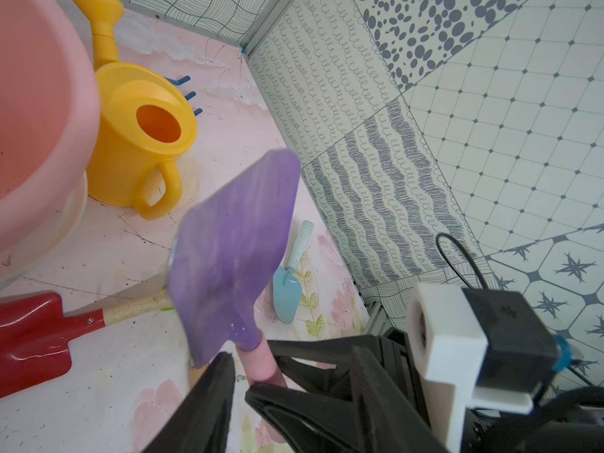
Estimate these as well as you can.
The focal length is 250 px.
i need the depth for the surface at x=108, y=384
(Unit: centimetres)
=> 24.1 cm.
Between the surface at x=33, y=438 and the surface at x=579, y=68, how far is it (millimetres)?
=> 767 mm.
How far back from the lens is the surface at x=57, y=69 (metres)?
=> 0.137 m.
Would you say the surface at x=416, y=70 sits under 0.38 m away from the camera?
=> No.
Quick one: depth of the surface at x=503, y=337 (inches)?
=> 4.0 in.
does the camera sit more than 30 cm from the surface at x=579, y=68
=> Yes.
